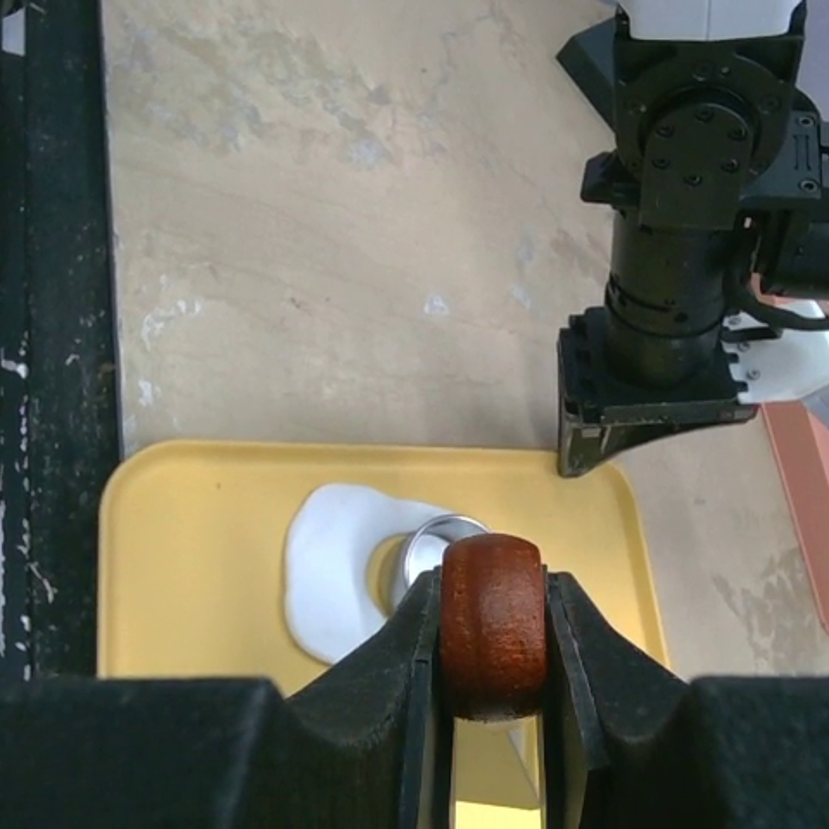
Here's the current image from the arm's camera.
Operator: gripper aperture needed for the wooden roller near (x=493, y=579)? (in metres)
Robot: 0.014 m
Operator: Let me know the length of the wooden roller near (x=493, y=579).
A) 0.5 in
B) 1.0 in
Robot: B
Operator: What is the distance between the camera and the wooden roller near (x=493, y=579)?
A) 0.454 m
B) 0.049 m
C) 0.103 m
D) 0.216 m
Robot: C
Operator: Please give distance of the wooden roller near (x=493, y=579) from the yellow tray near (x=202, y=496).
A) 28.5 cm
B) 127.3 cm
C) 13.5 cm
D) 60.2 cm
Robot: A
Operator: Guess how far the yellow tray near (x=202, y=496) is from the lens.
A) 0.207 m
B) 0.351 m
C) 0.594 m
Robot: B
